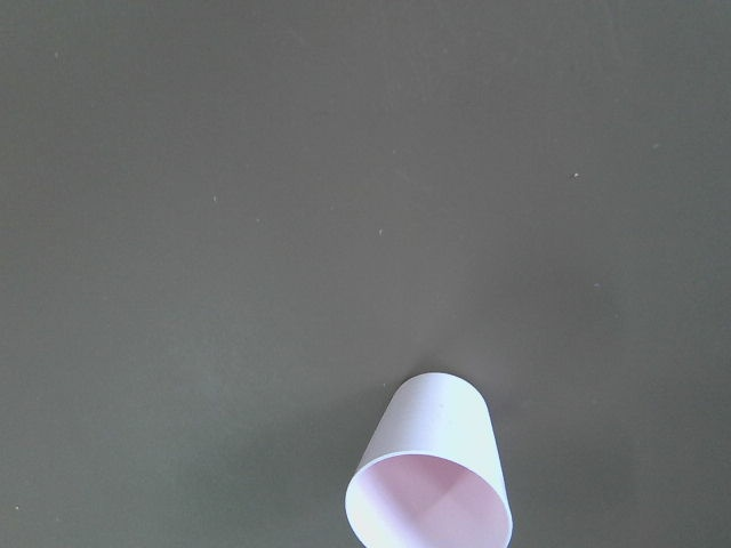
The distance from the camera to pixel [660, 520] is 12.7 in.
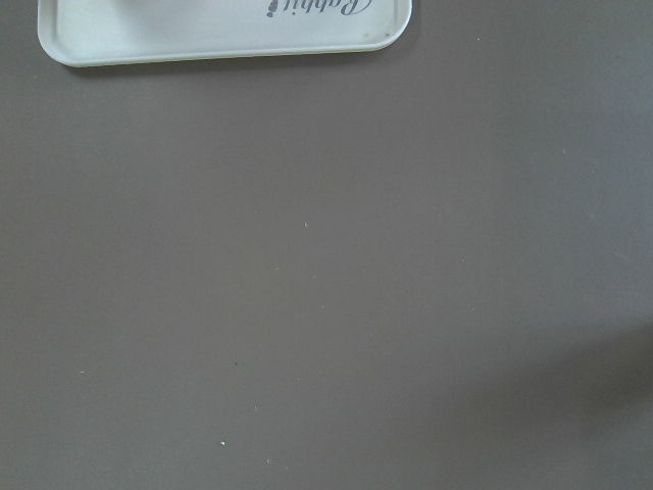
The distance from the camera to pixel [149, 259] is 15.0 in.
